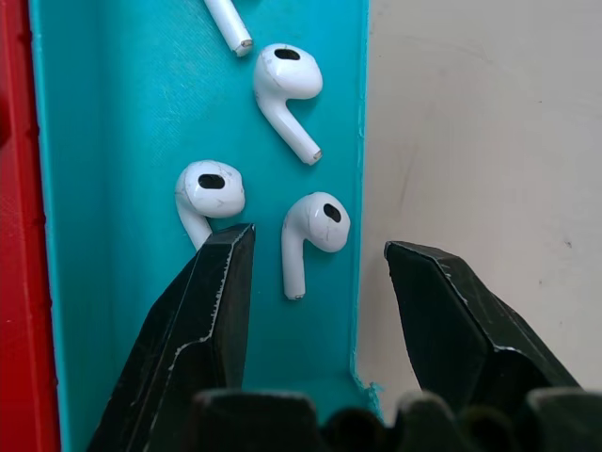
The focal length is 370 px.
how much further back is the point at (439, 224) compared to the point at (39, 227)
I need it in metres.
0.042
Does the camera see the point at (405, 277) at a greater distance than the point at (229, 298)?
Yep.
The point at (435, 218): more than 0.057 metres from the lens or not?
Yep.
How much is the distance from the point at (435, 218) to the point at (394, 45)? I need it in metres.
0.053
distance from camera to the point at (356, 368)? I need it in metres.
0.116
